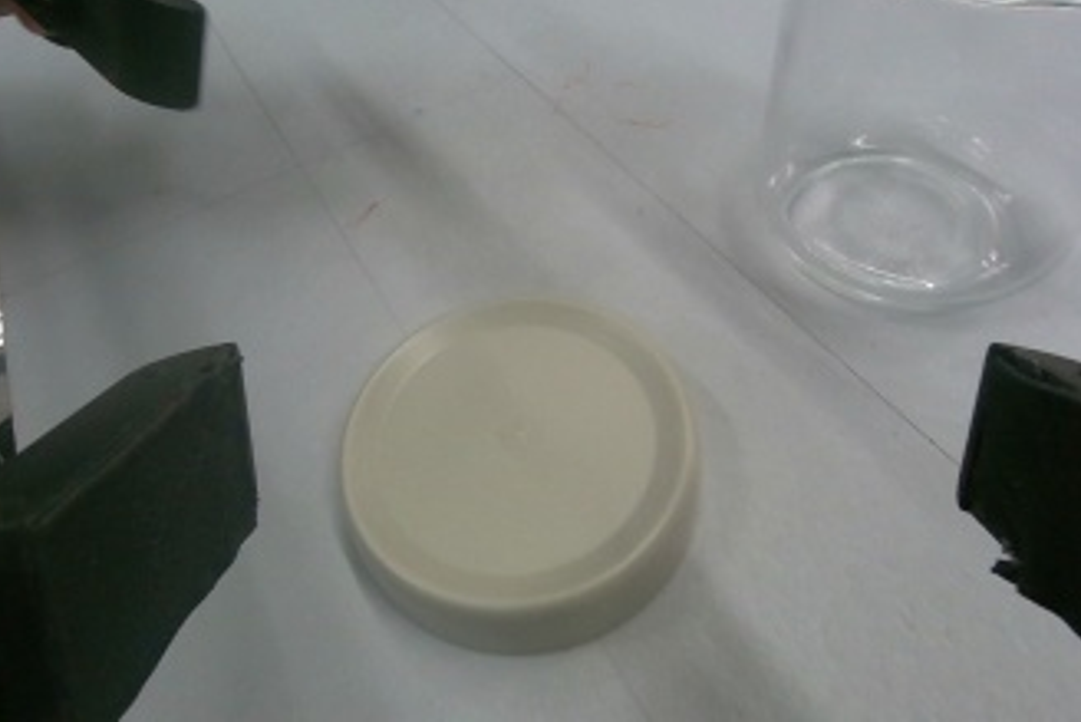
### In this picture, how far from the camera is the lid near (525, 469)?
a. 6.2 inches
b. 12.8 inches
a

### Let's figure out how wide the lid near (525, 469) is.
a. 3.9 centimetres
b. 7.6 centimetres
b

